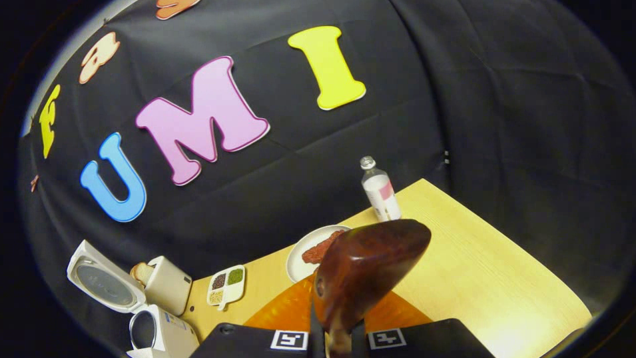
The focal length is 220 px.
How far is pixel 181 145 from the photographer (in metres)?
0.522

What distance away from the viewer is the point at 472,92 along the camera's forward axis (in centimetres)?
49.5

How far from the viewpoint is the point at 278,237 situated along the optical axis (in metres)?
0.701

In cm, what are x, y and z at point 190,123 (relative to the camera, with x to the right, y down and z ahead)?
(-36.3, -17.8, 50.8)

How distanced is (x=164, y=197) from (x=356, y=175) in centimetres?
63.9

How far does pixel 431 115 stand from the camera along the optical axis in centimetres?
68.1

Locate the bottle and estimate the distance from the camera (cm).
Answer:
[380,191], 43.4 cm

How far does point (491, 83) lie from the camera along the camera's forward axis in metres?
0.414

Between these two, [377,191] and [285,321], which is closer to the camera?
[285,321]

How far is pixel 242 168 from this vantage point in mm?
593

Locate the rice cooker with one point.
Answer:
[164, 341]

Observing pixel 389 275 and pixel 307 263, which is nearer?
pixel 389 275

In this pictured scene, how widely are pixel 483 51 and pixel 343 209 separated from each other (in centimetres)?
76.3

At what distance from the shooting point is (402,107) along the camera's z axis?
0.644 meters

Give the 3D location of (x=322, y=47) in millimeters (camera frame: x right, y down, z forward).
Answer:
(6, -440, 520)

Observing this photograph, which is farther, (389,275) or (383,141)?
(383,141)

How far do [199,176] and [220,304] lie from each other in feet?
1.396

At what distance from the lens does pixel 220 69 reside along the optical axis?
0.477 m

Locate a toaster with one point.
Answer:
(164, 281)

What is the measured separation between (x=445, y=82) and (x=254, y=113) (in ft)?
2.067

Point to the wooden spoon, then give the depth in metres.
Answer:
(363, 271), 0.060 metres
